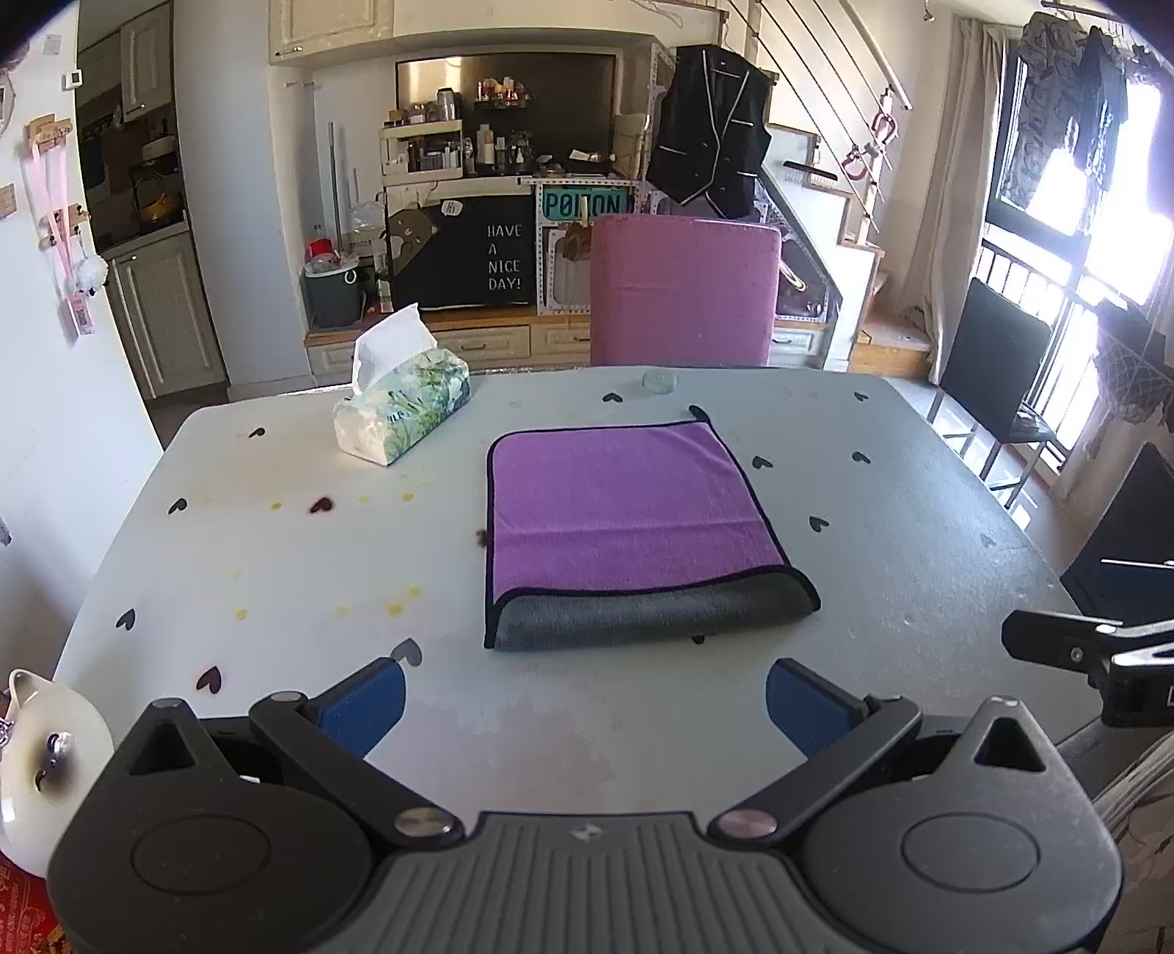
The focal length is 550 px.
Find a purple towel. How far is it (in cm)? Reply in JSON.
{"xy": [596, 514], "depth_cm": 57.5}
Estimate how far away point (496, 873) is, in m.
0.052
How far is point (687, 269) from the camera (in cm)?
189.3
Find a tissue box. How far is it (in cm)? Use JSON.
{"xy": [409, 402], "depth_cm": 61.9}
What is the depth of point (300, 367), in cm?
214.5
